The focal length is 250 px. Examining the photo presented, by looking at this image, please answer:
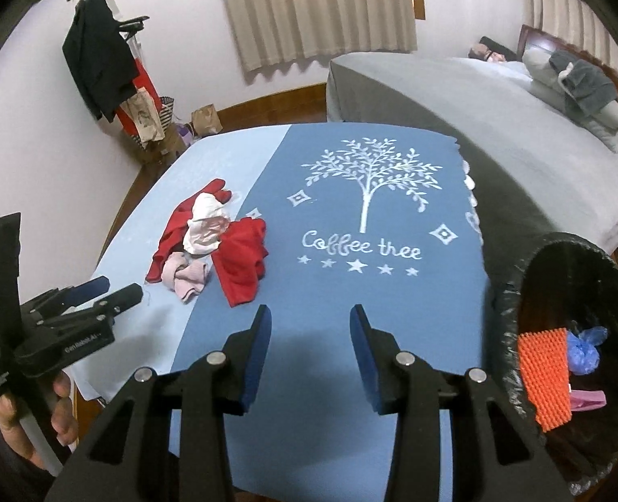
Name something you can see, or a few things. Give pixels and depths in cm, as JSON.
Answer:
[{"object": "table", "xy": [391, 310], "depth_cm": 21.5}]

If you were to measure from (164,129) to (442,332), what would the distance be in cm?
179.0

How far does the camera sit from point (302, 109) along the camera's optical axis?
1.892m

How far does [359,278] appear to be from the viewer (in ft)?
0.790

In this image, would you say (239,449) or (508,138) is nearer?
(239,449)

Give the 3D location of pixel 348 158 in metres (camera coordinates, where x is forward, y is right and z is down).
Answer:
(0.369, 0.061, -0.145)

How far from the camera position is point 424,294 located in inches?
8.54

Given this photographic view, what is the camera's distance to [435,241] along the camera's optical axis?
9.86 inches

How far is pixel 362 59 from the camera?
107.4 centimetres

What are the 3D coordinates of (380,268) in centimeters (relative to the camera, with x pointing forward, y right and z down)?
(24.3, 7.2, 1.8)

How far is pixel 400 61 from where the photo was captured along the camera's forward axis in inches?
39.68

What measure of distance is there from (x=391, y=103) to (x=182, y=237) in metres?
0.940

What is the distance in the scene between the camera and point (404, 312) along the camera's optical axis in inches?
8.31

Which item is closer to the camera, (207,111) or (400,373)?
(400,373)

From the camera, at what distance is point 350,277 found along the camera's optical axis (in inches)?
9.57

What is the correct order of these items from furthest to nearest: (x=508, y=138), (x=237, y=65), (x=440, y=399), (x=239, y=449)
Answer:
(x=237, y=65)
(x=508, y=138)
(x=239, y=449)
(x=440, y=399)

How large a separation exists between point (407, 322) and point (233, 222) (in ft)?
0.757

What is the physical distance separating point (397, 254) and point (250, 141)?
1.258 ft
